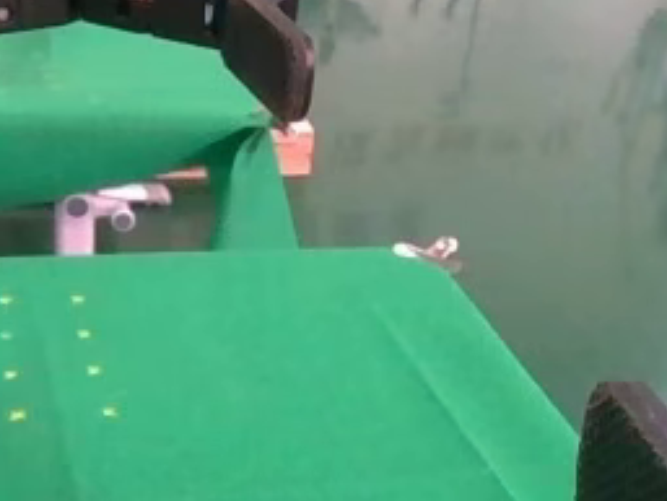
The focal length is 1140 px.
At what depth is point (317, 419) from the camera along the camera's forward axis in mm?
928

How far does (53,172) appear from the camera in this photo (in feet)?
5.064

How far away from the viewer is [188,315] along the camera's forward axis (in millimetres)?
1054

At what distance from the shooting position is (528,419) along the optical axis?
0.955 m

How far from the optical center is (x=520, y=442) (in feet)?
3.037

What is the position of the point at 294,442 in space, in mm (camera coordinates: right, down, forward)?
(-33, 153, 897)

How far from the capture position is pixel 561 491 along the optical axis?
877mm

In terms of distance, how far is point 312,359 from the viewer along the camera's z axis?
1.005 metres

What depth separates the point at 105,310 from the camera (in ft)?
3.444

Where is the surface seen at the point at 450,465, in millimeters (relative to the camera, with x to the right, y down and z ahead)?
(87, 167, 888)

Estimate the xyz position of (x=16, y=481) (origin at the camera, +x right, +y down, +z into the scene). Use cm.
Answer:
(-24.0, 17.4, 82.2)

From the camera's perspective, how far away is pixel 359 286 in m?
1.120
